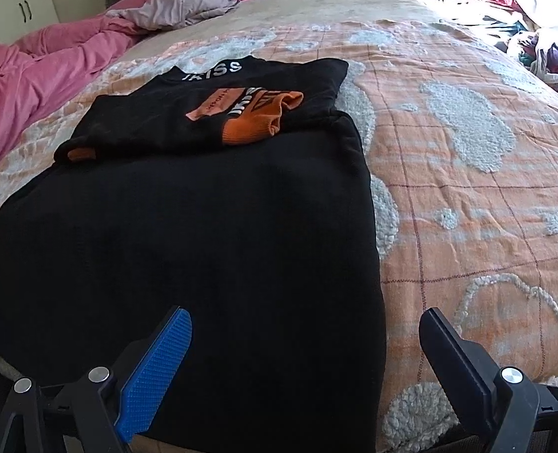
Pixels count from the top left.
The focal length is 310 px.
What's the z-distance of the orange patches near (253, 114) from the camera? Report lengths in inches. Maybe 11.0 inches.
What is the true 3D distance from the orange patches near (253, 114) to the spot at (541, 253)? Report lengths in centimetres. Just about 26.8 centimetres.
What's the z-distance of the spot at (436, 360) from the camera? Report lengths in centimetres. Somewhere near 8.5 centimetres.
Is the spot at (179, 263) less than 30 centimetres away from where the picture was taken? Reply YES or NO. YES
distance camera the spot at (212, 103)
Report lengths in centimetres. Estimated at 33.0 centimetres.
